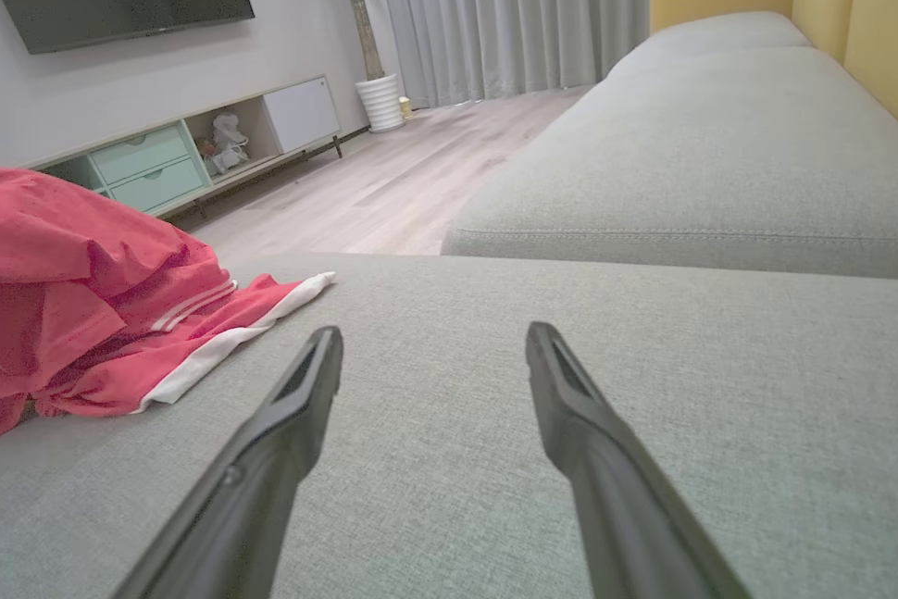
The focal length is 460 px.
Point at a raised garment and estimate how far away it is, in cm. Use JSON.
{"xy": [38, 284], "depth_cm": 30.6}
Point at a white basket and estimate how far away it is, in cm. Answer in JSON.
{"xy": [381, 103], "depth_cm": 338.8}
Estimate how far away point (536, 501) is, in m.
0.19
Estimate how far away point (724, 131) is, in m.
0.58
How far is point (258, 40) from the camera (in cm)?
268.2
